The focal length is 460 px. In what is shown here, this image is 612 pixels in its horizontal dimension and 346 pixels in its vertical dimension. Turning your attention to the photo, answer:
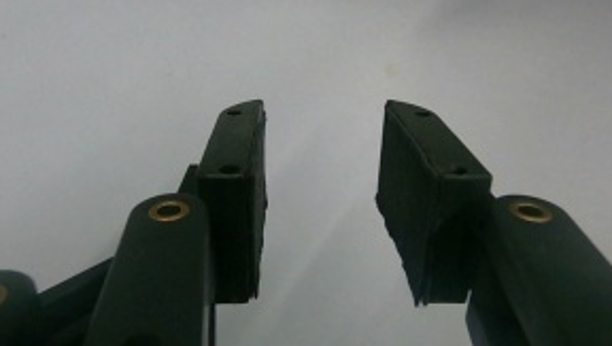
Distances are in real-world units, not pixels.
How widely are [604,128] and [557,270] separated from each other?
0.562ft

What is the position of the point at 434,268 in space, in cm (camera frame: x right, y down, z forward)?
(2.3, 1.7, 8.4)

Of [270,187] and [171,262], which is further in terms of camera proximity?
[270,187]

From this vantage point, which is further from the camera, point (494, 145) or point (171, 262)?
point (494, 145)

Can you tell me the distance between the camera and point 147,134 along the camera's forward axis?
15.8 cm

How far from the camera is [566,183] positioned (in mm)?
182

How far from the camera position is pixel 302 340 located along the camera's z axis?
0.134 meters

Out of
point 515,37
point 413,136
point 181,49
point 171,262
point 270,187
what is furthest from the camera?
point 515,37

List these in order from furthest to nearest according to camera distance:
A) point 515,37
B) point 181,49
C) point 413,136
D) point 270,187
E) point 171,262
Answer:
point 515,37, point 181,49, point 270,187, point 413,136, point 171,262

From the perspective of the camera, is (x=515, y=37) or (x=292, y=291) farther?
(x=515, y=37)

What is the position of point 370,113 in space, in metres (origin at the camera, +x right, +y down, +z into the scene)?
(0.025, -0.023, 0.181)

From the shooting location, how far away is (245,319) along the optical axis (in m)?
0.134

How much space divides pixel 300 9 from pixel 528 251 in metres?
0.165

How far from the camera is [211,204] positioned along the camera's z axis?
82 mm

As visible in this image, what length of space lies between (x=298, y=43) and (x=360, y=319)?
11.4 cm

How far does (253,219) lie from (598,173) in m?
0.165

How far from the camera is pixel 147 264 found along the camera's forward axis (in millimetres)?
65

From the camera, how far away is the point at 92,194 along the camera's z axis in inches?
5.67

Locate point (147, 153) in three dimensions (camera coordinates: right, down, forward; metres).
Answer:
(-0.054, -0.007, 0.155)

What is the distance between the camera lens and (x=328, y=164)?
166 mm

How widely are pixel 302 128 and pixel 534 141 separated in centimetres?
9.6

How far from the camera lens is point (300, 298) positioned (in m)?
0.140

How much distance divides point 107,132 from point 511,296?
5.37 inches
